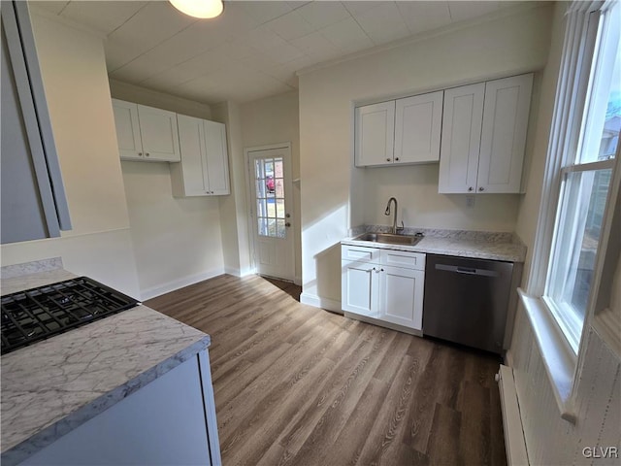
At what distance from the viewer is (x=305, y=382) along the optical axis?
1.99m

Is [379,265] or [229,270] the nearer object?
[379,265]

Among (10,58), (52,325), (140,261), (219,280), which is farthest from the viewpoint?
(219,280)

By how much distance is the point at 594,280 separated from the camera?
815 millimetres

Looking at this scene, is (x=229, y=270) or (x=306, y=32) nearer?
(x=306, y=32)

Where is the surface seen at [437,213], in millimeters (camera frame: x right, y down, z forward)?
(1307, -205, 2729)

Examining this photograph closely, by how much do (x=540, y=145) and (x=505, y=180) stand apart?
0.45 meters

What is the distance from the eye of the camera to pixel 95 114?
2.25 metres

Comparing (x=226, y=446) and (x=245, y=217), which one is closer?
(x=226, y=446)

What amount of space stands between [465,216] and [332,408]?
6.84ft

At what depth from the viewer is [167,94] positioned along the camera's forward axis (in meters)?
3.60

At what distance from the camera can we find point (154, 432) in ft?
2.64

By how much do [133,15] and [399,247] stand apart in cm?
280

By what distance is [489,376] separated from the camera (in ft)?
6.55

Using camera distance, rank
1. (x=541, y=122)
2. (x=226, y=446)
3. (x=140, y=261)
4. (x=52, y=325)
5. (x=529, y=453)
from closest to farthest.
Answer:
(x=52, y=325) < (x=529, y=453) < (x=226, y=446) < (x=541, y=122) < (x=140, y=261)

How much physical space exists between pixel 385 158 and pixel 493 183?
0.95m

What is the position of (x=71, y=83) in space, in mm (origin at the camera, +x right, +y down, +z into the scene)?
(-1906, -1187, 2105)

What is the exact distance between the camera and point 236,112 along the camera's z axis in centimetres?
403

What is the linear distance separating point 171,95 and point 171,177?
111cm

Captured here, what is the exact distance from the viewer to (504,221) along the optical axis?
95.5 inches

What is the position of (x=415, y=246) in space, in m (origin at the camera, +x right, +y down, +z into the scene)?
(0.95, 0.12, 2.38)

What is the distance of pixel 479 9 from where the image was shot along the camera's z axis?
6.37ft

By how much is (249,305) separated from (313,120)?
90.8 inches
